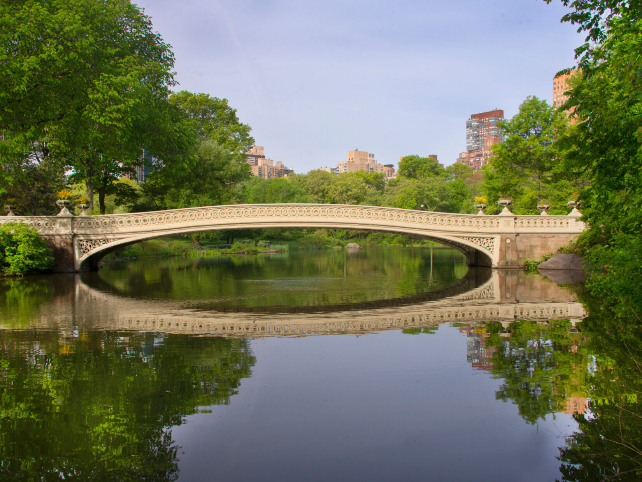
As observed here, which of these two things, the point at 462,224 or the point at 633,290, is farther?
the point at 462,224

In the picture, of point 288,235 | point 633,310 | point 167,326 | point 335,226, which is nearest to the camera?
point 633,310

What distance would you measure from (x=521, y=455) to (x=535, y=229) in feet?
54.8

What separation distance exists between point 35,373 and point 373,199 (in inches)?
1790

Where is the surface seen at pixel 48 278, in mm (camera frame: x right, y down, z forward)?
(-9380, 1290, 15562)

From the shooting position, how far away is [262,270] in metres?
19.2

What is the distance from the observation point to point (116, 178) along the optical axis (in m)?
26.6

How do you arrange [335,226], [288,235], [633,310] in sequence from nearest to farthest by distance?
[633,310]
[335,226]
[288,235]

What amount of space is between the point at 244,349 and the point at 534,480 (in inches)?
158

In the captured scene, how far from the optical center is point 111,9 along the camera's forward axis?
1847cm

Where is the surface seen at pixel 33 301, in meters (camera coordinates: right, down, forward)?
(-6.54, 1.39, 10.30)

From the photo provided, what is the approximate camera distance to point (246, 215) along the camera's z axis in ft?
55.9

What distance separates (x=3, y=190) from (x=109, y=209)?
26.9 meters

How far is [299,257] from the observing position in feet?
95.0

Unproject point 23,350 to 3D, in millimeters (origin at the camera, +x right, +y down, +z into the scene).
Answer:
(-3931, 1446, 5977)

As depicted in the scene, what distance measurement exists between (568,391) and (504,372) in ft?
2.59

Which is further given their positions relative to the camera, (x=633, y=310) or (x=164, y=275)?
(x=164, y=275)

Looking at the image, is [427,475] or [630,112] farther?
[630,112]

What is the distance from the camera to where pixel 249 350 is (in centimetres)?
619

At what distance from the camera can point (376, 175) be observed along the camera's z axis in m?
69.5

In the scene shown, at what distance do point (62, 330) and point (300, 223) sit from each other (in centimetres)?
1030

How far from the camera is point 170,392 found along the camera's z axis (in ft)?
14.5

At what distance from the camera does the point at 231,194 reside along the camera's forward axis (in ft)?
101
